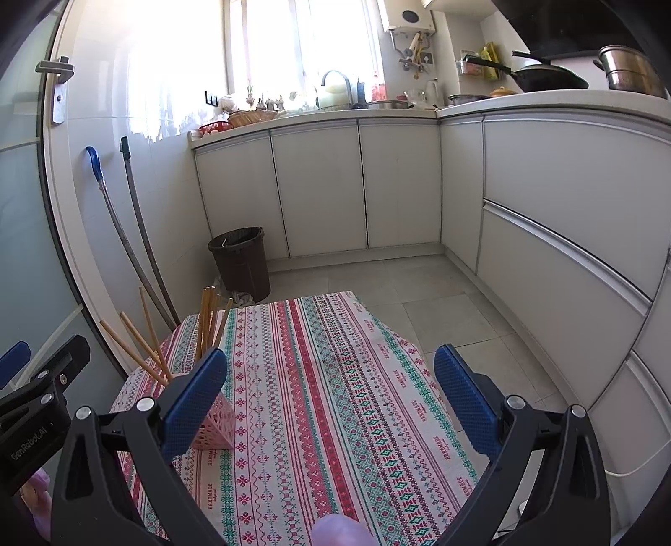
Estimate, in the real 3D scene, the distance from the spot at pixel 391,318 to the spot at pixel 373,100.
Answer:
~143.8cm
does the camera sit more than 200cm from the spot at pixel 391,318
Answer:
nope
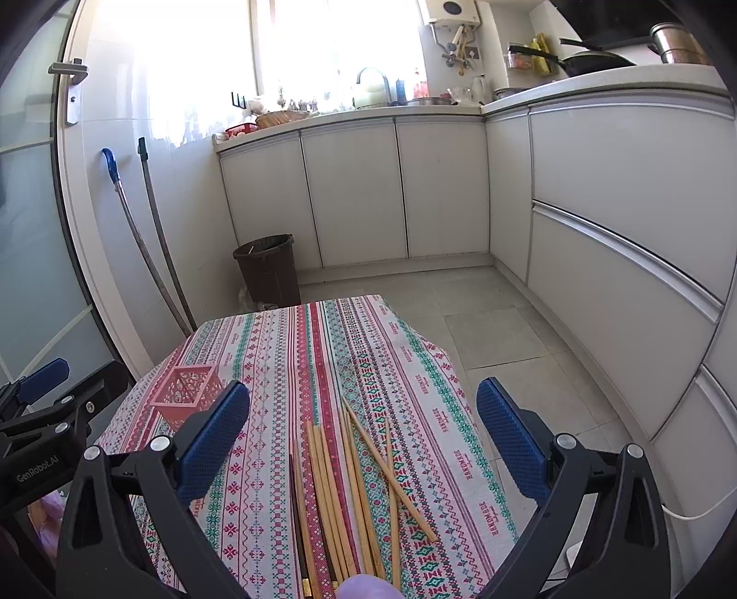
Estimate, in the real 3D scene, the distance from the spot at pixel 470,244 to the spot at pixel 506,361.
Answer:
~68.2cm
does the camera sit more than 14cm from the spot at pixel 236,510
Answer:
yep
